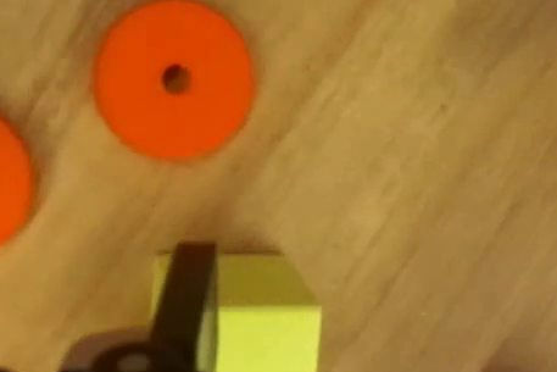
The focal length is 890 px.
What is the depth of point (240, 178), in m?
0.222
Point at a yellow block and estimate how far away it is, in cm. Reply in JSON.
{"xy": [268, 310], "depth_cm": 19.8}
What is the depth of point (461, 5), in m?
0.234
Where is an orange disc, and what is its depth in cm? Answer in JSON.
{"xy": [171, 72], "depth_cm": 20.7}
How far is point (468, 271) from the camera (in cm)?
24.7
